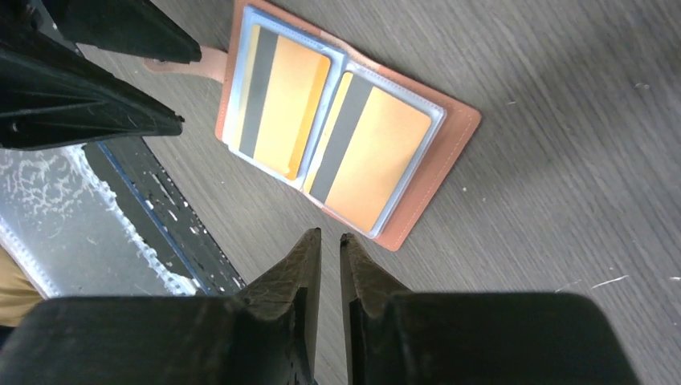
What's the actual width across the gold credit card at pixel (377, 127)? Give it in inches.
2.1
Estimate depth: the gold credit card at pixel (377, 127). Give it in inches.
7.5
